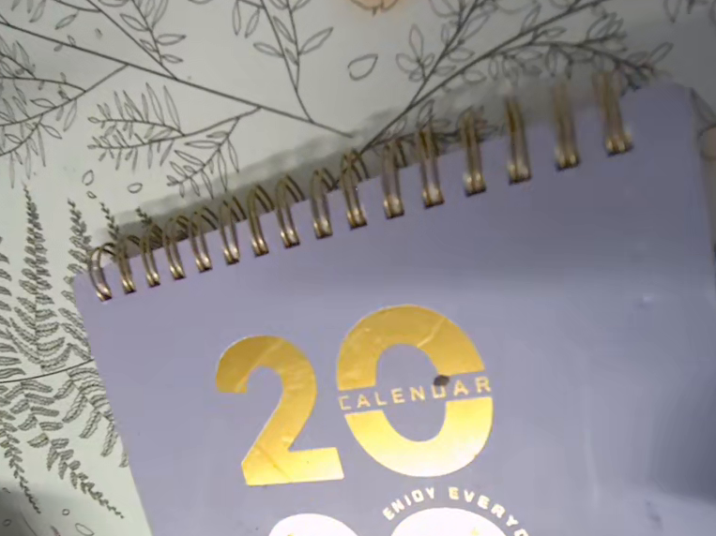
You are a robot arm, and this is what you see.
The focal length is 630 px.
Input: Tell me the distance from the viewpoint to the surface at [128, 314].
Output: 16.5 cm.
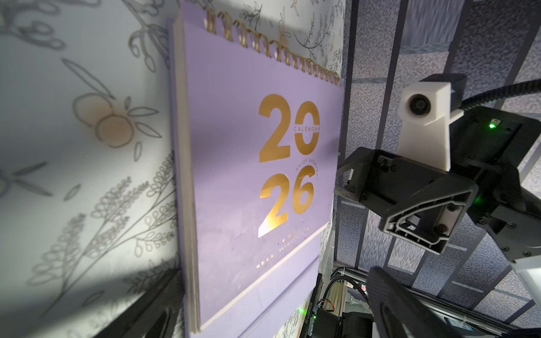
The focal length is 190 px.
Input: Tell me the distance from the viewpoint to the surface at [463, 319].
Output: 62.8 cm.
